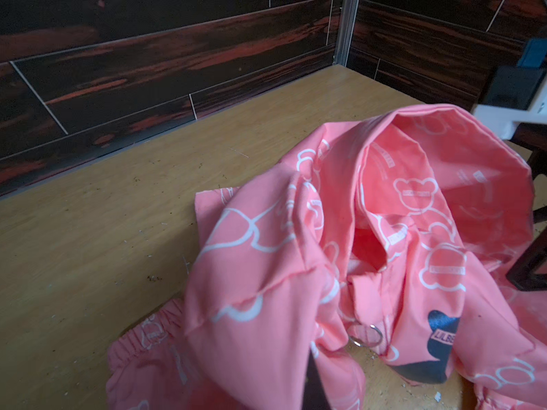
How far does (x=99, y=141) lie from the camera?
17.34 inches

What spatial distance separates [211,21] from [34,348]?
0.534 m

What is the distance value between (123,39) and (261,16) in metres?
0.291

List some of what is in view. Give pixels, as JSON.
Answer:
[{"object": "dark bear logo", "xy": [437, 340]}]

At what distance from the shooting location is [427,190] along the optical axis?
0.167 m

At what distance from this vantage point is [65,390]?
0.227 metres

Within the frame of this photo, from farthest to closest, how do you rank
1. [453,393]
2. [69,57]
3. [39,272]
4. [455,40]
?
[455,40], [69,57], [39,272], [453,393]

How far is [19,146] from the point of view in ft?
1.214

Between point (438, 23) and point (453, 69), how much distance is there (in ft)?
0.342

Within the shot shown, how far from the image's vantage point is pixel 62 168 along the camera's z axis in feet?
1.390

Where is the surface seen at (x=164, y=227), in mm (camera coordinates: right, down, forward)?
(-156, 30, 338)

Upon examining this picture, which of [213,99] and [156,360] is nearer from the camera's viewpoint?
[156,360]

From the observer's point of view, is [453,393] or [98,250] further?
[98,250]

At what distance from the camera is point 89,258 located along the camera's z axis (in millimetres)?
310

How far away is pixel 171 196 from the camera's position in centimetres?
37.5

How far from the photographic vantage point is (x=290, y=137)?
47.7 centimetres

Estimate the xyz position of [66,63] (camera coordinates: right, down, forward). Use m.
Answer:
(-0.307, -0.197, 0.353)

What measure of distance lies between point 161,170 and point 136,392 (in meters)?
0.390
